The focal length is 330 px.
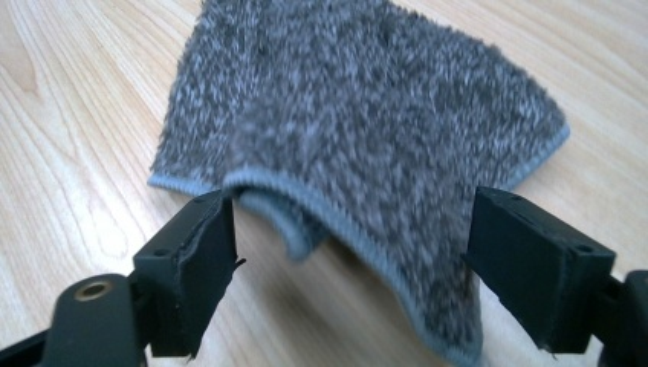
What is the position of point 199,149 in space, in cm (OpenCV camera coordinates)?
(-4.6, -1.3, 12.4)

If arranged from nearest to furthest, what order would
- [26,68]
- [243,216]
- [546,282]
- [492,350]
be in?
[546,282], [492,350], [243,216], [26,68]

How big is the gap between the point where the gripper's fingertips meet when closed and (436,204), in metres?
0.028

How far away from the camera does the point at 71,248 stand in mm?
127

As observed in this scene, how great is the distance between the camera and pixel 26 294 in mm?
119

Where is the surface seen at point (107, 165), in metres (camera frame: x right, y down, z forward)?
(-0.094, -0.008, 0.143)

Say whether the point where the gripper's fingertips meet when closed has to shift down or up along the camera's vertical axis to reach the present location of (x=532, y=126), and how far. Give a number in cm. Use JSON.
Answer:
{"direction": "up", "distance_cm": 2.8}

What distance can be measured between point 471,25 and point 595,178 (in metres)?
0.099

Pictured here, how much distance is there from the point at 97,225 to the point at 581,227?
0.190 m

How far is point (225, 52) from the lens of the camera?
0.133 m

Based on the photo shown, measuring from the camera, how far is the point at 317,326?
0.114 m

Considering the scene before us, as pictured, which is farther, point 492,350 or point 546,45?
point 546,45

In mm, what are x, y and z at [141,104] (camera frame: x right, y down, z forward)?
(-87, -38, 158)

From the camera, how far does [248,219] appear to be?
13.1 centimetres

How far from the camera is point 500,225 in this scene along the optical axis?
0.079 meters

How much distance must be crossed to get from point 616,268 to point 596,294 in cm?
8.1

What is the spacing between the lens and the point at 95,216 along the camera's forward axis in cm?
13.3

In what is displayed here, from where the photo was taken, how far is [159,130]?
151 millimetres

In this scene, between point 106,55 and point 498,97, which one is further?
point 106,55

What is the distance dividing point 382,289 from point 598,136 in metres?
0.120

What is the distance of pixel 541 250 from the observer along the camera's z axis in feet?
0.221

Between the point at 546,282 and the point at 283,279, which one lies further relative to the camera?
the point at 283,279

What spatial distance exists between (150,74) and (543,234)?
0.584 ft

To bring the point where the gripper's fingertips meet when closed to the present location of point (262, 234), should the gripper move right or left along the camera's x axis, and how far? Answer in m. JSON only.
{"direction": "left", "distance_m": 0.033}

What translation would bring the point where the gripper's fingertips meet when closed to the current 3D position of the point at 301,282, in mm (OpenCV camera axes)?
(-17, 29, 8)

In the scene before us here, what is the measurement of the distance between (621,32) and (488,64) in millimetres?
107

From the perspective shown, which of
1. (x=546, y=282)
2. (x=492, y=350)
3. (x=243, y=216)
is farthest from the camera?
(x=243, y=216)
